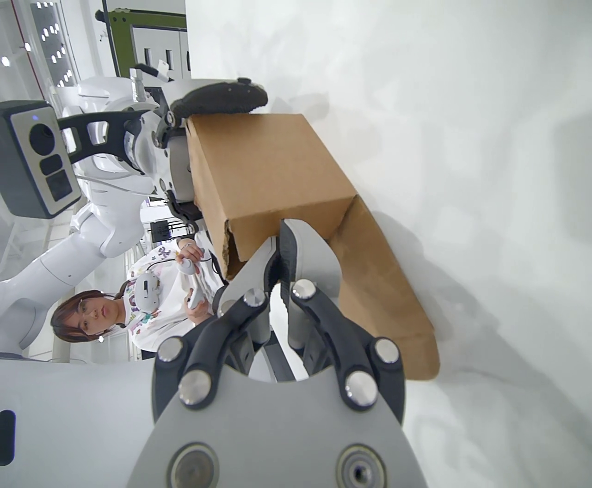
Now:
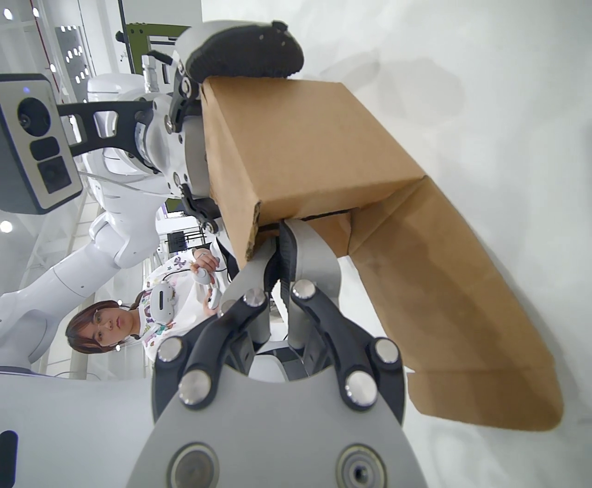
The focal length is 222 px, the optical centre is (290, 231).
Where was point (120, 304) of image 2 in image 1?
[104, 293]
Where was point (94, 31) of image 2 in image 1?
[72, 8]
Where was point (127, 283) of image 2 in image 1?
[109, 273]
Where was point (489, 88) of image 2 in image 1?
[393, 141]
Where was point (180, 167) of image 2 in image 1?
[165, 175]
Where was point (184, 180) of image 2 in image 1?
[169, 187]
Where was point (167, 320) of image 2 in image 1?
[152, 309]
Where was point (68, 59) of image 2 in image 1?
[44, 37]
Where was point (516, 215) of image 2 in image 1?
[408, 230]
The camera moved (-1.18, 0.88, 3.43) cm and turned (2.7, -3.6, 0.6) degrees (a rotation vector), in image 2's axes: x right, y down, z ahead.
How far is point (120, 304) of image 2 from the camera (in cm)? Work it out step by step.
Match in image 1: (104, 293)
Lens distortion: too large to triangulate
Depth by eye ≈ 85.4 cm
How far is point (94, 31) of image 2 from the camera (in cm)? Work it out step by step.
Match in image 1: (72, 8)
Lens distortion: too large to triangulate
Depth by eye ≈ 367.4 cm
